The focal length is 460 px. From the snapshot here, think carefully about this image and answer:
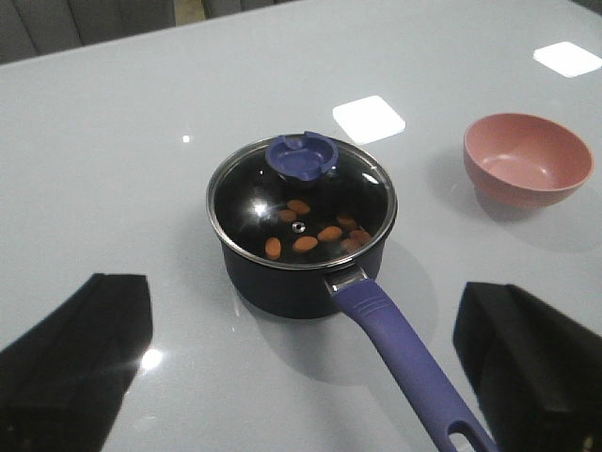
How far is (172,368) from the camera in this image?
0.405 metres

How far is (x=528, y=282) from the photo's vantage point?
46.4 centimetres

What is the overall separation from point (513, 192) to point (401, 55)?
0.392 metres

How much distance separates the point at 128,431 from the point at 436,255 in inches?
12.91

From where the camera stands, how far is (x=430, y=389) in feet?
0.940

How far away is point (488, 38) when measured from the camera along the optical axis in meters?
0.821

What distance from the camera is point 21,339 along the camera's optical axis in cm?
8.8

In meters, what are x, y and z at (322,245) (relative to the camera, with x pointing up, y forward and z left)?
(-0.038, 0.463, -0.021)

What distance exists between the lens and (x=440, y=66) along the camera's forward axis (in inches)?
29.92

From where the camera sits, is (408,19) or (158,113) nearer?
(158,113)

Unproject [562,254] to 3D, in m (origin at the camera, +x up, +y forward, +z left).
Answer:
(-0.050, 0.488, -0.271)

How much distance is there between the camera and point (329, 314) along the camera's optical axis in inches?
17.07

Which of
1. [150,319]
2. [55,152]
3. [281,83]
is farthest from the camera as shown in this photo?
[281,83]

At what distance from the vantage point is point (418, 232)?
1.675 feet

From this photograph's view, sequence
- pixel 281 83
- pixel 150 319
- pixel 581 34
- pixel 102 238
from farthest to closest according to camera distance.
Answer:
pixel 581 34, pixel 281 83, pixel 102 238, pixel 150 319

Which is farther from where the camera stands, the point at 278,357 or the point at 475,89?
the point at 475,89

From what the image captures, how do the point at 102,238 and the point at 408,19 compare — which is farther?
the point at 408,19

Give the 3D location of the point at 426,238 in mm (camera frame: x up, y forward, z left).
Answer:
(-35, 504, -136)

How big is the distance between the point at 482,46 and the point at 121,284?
833 millimetres

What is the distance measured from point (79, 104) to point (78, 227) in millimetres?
251

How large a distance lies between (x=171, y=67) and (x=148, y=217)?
0.334 m

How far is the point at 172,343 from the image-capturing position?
42.0 cm

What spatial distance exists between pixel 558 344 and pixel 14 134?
711mm
